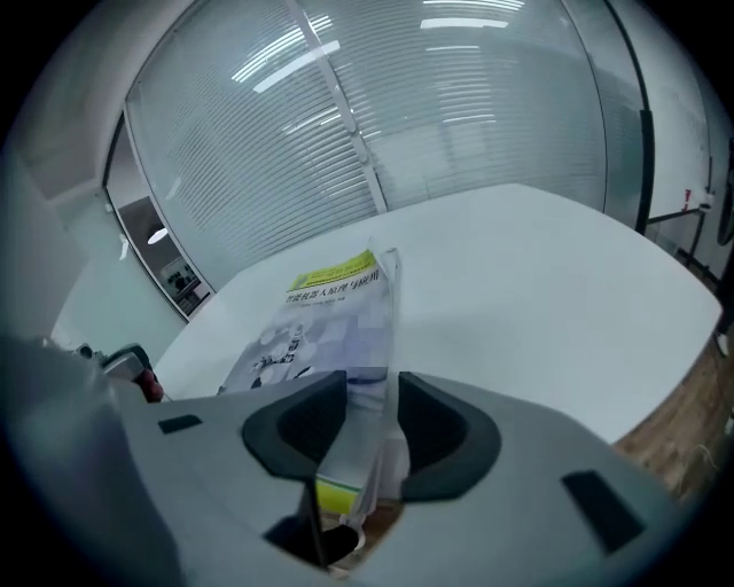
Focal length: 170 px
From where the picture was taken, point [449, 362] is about 11.8cm away.
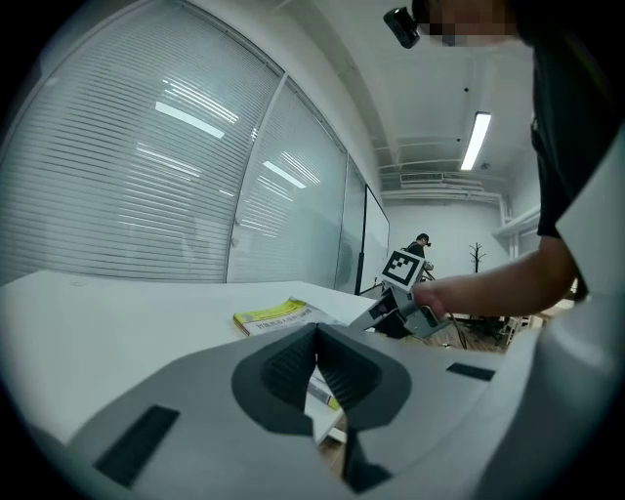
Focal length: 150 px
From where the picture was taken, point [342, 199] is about 152.9cm away.
